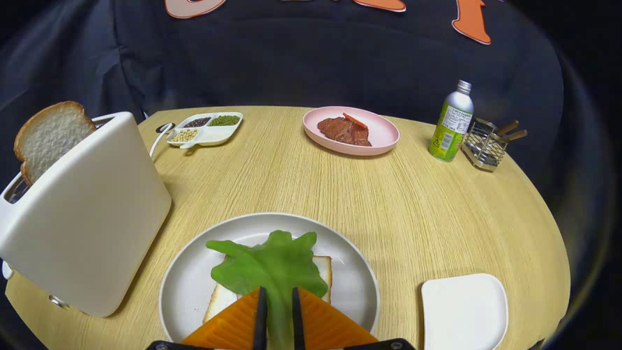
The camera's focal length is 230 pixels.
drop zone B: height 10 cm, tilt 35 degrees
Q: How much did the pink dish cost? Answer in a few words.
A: Can't tell from the photo.
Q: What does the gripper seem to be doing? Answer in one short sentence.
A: It seems to be making a sandwich by placing a green leaf on bread.
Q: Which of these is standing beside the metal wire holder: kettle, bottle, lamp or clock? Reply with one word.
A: Bottle
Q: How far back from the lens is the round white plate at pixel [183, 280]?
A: About 7.0 in
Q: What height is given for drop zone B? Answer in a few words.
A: 10 cm
